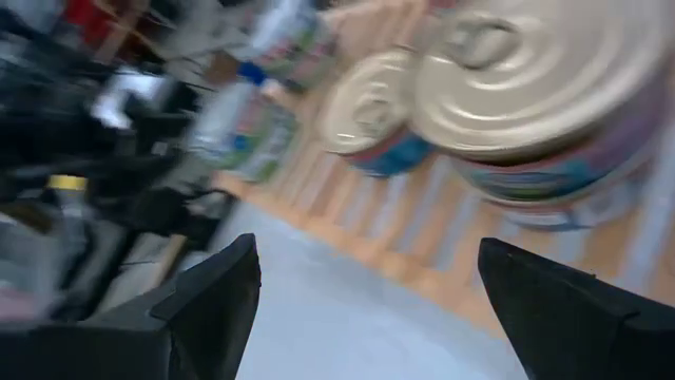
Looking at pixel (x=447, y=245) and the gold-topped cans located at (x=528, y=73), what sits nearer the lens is the gold-topped cans located at (x=528, y=73).
